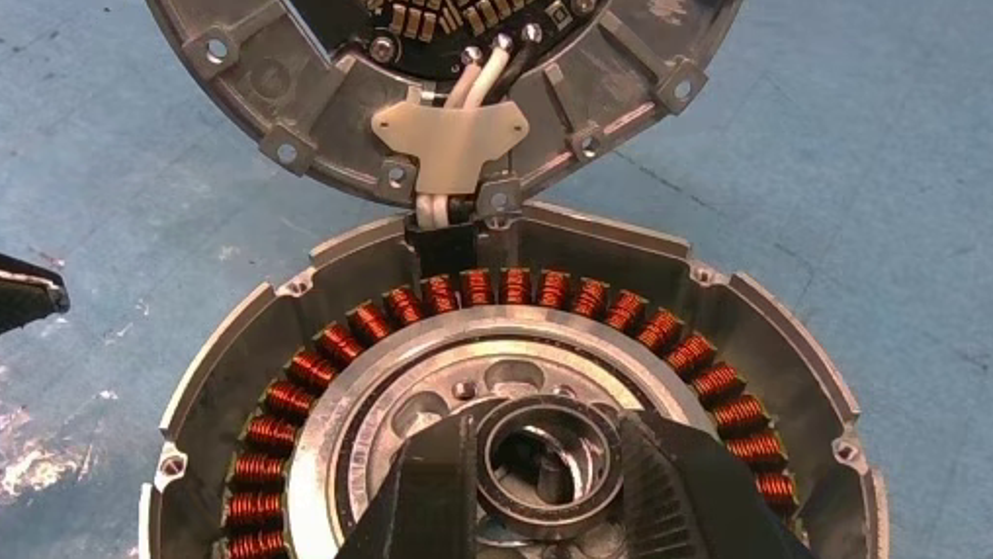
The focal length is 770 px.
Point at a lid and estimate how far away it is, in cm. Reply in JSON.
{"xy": [331, 8], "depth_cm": 11.3}
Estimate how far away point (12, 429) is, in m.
0.15
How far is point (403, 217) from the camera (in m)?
0.13
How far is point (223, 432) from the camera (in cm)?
11.2
